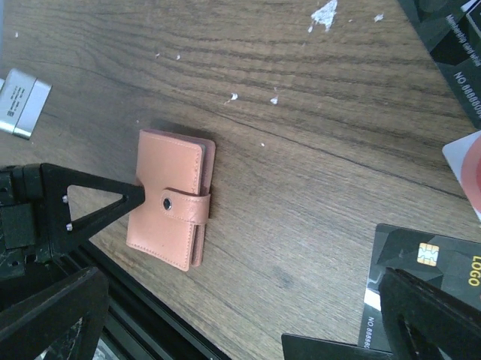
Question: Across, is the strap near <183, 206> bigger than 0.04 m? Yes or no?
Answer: no

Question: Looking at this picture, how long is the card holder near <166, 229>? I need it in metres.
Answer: Roughly 0.105 m.

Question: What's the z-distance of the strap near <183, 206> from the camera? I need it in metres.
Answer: The strap near <183, 206> sits about 0.224 m away.

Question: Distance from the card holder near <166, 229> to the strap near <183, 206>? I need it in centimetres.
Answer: approx 3.0 cm

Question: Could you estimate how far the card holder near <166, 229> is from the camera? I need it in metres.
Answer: Close to 0.239 m.

